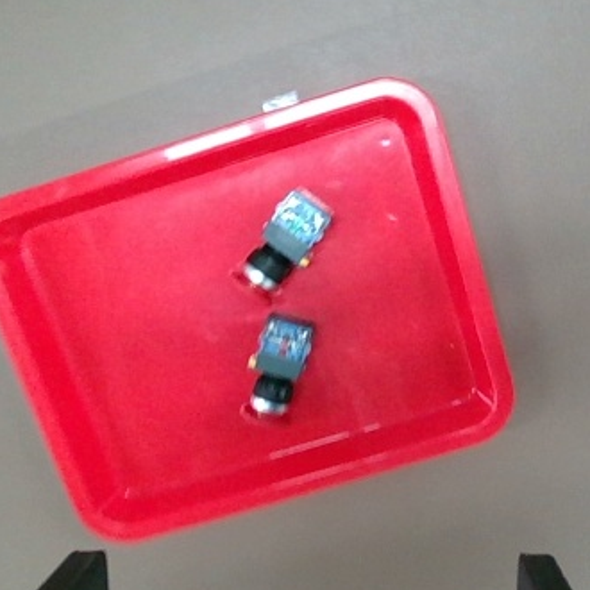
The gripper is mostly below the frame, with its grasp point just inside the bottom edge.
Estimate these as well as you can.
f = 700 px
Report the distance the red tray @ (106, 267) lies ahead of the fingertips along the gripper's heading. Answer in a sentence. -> The red tray @ (106, 267) lies ahead of the gripper tips, along the gripper axis, by 340 mm.
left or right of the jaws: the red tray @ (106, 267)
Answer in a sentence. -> From the hand's current position, the red tray @ (106, 267) is to the left.
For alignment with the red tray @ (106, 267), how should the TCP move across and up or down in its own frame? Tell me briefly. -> The gripper should go 173 mm left and 61 mm up.
